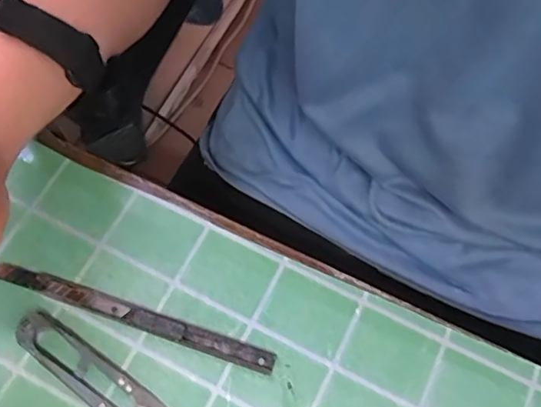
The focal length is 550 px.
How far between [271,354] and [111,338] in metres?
0.085

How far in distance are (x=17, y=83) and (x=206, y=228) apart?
122 millimetres

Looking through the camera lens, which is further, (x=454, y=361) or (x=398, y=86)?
(x=398, y=86)

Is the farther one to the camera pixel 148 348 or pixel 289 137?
pixel 289 137

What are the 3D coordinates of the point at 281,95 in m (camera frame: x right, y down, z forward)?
(0.009, -0.084, 0.431)

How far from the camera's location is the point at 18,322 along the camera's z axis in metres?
0.288

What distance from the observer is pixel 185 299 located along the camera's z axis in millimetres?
299

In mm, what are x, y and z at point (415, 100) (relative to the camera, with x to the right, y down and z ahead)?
(84, -60, 323)

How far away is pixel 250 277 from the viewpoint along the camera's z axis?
0.304 metres

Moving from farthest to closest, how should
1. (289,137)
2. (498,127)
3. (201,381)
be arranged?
(289,137) > (498,127) > (201,381)

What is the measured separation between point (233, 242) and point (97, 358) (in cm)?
9.4

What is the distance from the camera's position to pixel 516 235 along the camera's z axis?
374 millimetres

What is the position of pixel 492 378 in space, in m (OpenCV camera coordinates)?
(0.116, 0.092, 0.288)

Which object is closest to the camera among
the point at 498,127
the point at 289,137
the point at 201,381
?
the point at 201,381

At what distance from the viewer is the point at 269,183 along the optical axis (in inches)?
16.85

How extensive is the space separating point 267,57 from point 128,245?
219 millimetres

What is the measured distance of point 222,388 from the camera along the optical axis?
0.279 m

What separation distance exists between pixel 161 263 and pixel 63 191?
76 millimetres

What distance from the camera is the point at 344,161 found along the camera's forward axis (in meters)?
0.401

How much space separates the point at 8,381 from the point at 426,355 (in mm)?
217

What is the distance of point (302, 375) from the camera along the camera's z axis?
0.283 meters

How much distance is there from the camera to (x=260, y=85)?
0.450 m

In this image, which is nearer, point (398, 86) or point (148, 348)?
point (148, 348)
